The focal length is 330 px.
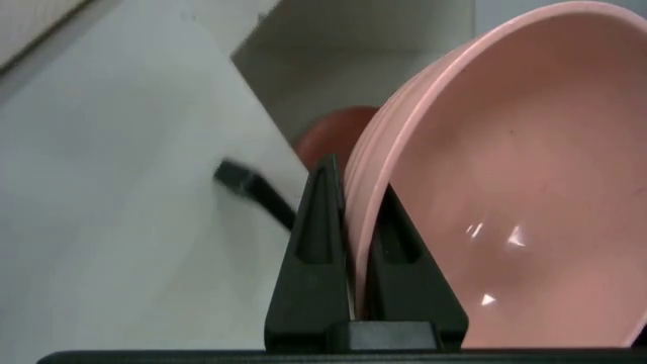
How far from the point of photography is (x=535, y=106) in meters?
0.142

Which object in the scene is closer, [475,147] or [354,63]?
[475,147]

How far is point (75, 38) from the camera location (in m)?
0.105

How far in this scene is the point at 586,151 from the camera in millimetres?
147

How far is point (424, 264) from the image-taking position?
3.00 inches

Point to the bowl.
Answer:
(516,192)

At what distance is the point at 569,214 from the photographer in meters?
0.155

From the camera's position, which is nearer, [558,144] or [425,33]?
[558,144]

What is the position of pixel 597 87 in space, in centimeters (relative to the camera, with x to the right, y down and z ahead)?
(10.9, -3.9, 13.1)

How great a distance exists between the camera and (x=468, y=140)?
0.149 metres

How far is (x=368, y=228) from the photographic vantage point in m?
0.083

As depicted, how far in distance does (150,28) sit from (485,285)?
0.605ft

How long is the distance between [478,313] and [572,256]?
0.052m

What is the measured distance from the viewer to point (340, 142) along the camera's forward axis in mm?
508

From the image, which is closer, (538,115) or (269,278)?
(538,115)

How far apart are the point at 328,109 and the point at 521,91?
45.9cm

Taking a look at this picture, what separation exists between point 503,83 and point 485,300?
0.326ft

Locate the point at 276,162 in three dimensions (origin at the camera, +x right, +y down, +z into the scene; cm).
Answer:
(-2.9, -1.5, 20.5)
